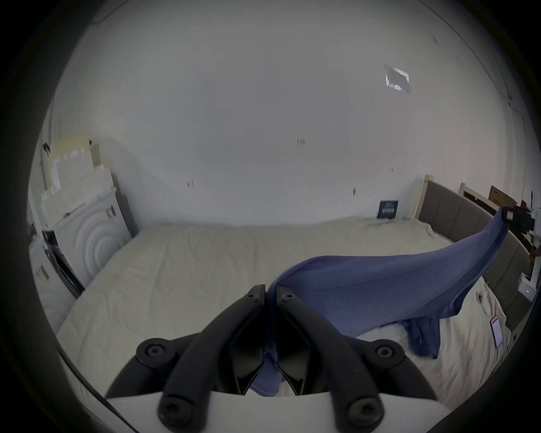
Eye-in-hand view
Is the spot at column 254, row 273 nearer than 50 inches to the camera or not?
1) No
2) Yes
2
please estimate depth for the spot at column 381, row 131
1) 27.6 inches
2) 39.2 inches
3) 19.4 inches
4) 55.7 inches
1
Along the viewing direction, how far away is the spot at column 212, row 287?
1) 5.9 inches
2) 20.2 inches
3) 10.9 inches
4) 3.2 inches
2
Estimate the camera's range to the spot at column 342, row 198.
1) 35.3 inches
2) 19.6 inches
1
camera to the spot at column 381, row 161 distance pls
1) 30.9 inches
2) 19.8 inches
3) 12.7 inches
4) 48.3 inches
1
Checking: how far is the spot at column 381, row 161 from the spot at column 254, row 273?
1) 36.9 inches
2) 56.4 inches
1
